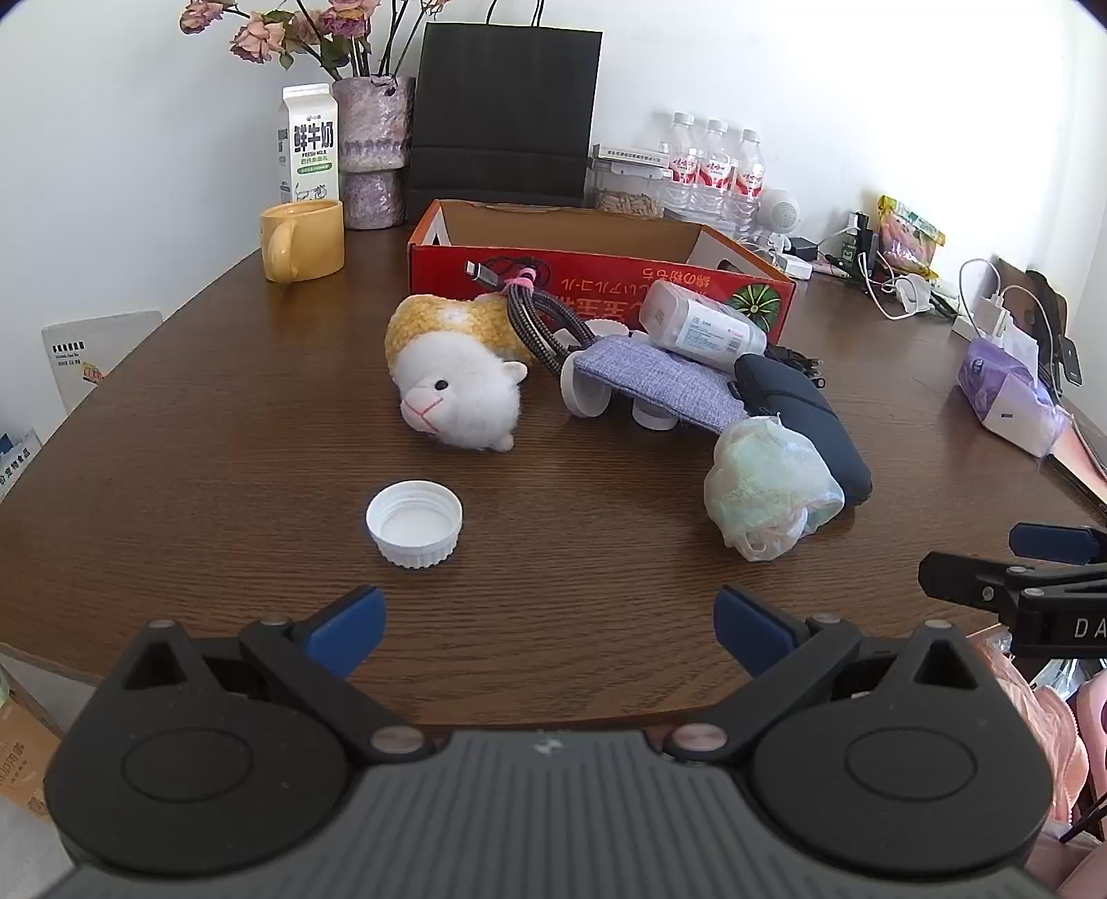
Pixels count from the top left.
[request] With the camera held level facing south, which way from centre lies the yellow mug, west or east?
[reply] East
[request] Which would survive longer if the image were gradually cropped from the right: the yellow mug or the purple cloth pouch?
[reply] The yellow mug
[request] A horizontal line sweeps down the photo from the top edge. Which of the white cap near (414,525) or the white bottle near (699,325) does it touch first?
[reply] The white bottle
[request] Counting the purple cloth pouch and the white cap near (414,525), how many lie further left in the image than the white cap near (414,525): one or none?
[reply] None
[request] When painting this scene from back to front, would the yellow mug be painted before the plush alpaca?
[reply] Yes
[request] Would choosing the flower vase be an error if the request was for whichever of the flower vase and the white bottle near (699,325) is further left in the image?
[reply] No
